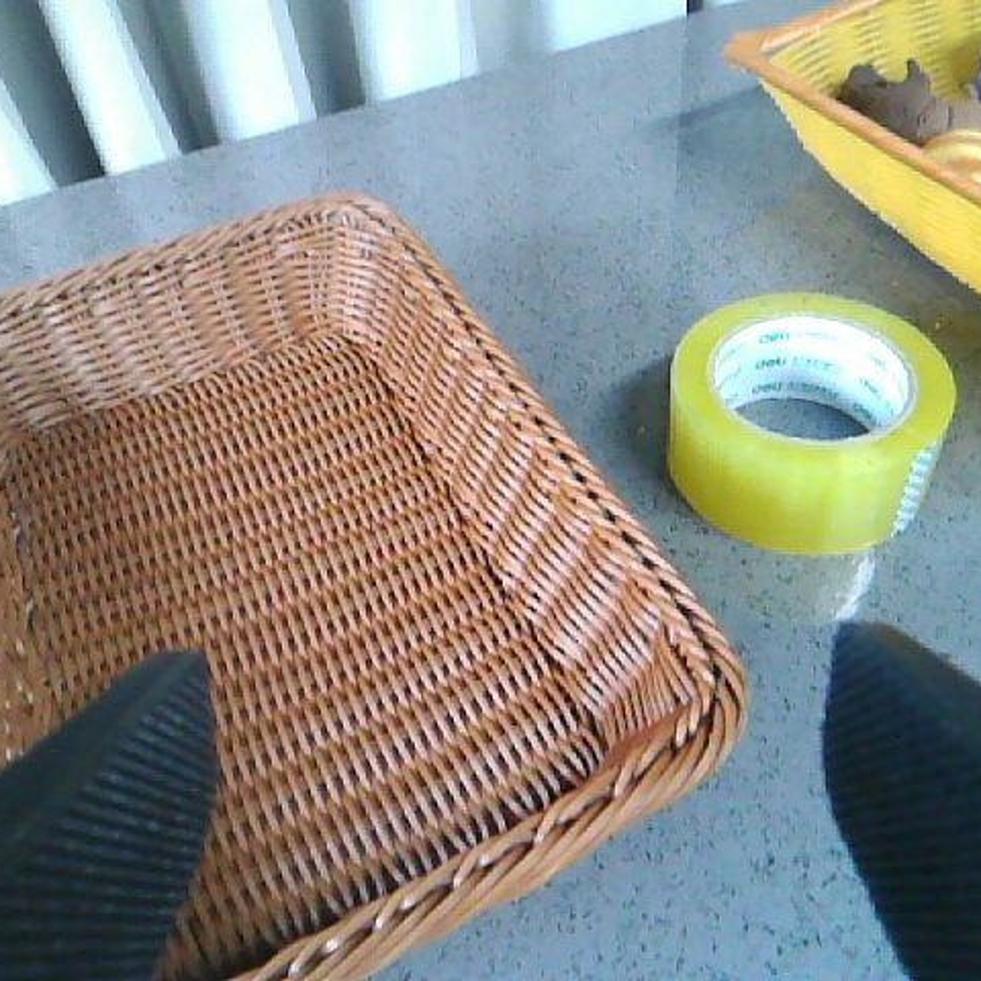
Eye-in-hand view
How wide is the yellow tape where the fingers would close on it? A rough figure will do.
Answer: 0.10 meters
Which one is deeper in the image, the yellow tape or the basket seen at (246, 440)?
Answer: The basket
